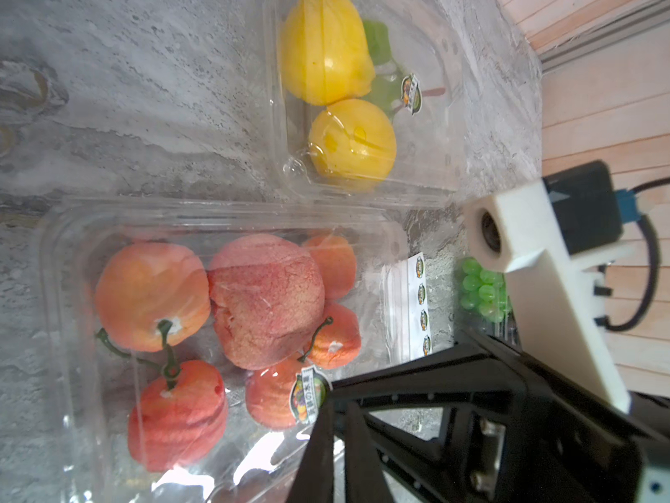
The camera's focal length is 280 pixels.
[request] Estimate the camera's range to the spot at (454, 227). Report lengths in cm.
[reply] Roughly 36.4 centimetres.
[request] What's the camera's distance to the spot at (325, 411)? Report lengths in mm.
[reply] Roughly 89 millimetres.
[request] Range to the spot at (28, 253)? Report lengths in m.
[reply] Roughly 0.125 metres.
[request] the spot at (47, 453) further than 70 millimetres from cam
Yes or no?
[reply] Yes.
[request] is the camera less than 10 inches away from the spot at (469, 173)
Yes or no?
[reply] No.
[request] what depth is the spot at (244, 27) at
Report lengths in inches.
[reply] Roughly 7.4 inches.
